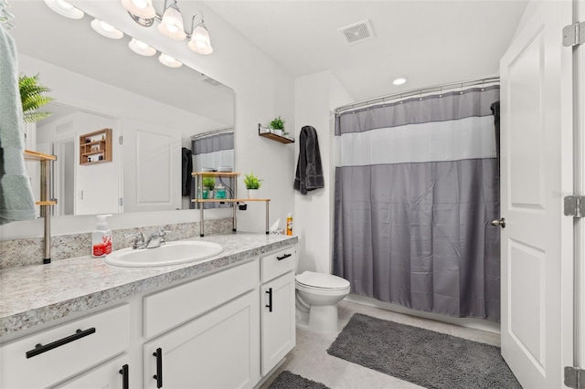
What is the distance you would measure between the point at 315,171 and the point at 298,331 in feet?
4.65

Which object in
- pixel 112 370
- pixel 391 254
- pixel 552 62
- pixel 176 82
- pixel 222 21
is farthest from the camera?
pixel 391 254

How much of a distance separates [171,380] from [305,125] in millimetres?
2299

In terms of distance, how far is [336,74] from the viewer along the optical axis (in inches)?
107

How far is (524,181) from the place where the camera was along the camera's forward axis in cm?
143

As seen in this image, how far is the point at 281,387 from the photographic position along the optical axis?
57.4 inches

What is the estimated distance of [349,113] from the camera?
8.47 ft

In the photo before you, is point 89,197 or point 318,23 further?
point 318,23

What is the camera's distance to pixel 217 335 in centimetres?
112

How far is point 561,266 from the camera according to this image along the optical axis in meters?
1.12

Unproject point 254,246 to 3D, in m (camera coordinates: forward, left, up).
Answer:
(1.36, 0.20, -0.27)

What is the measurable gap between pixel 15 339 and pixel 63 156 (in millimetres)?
801

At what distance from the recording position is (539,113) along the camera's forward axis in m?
1.30

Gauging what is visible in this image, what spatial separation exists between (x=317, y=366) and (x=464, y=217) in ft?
5.15

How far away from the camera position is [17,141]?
0.69 metres

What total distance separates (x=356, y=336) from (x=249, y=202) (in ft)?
4.37

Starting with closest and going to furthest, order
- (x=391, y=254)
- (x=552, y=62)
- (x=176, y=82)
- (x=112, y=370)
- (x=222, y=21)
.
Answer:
(x=112, y=370) < (x=552, y=62) < (x=176, y=82) < (x=222, y=21) < (x=391, y=254)

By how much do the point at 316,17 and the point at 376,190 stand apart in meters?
1.50

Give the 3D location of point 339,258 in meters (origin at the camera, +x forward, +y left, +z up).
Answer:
(2.61, -0.47, -0.65)

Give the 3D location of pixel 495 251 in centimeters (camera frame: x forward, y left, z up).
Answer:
(198, -156, -44)

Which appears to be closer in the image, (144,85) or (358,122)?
(144,85)

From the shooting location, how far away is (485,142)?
1.99m
